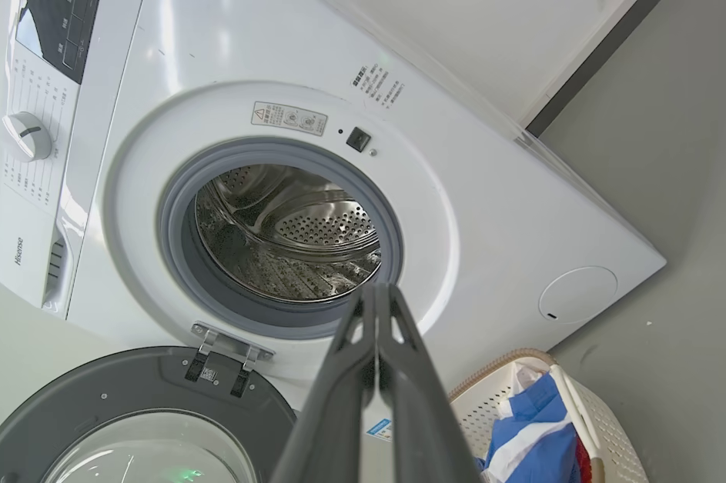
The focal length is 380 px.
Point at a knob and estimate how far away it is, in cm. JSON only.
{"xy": [29, 141], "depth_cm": 42.0}
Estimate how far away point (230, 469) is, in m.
0.575
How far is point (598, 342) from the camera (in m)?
0.598
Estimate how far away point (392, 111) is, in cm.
39.6
